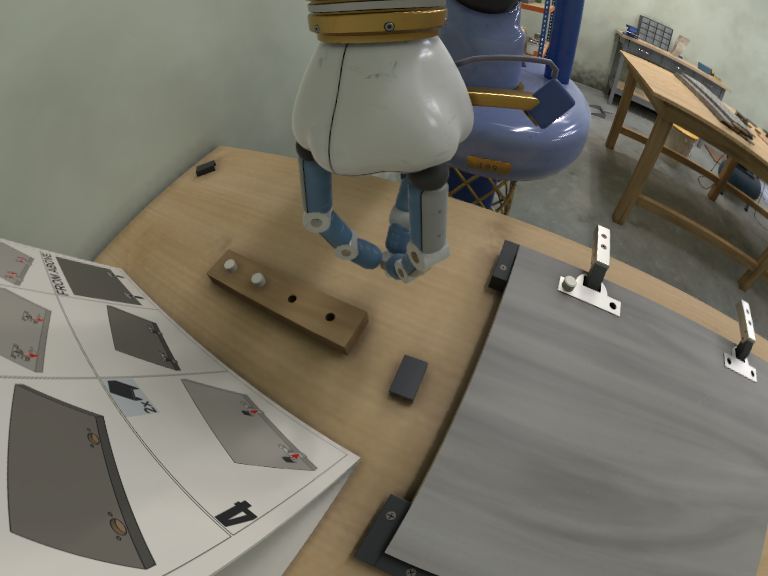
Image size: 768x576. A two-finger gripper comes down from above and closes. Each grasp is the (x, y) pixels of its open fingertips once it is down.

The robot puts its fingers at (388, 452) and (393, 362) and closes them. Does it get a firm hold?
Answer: No

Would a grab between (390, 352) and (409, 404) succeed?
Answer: No

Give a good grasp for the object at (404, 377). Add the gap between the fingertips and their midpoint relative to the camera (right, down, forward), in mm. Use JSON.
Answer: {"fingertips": [[384, 371], [432, 389]], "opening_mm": 44, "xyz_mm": [21, 79, 269]}

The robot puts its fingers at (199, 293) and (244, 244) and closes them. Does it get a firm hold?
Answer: No

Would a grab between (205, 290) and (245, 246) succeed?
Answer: No

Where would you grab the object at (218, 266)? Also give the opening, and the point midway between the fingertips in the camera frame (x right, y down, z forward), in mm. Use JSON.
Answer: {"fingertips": [[260, 321], [296, 275]], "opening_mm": 63, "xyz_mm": [-107, 10, 322]}

